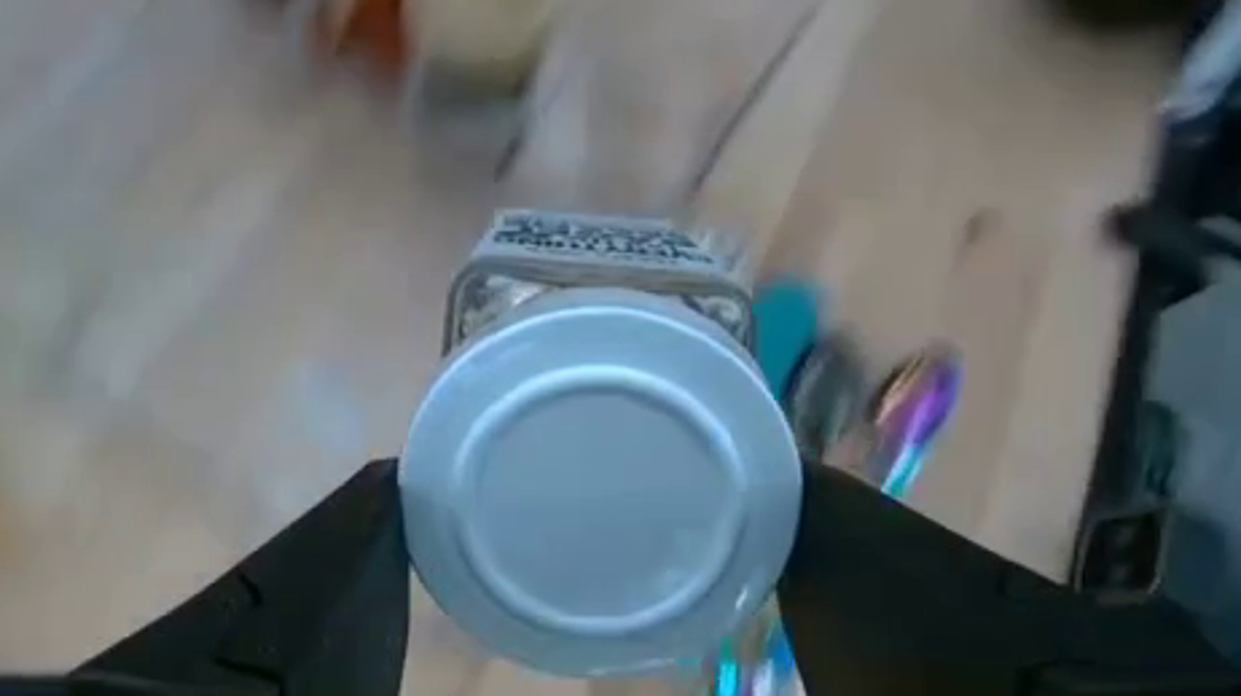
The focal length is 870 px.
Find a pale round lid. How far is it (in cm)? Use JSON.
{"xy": [597, 463], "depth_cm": 10.0}
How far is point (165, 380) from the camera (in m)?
0.397
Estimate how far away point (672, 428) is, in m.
0.099
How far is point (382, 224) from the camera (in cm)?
44.6
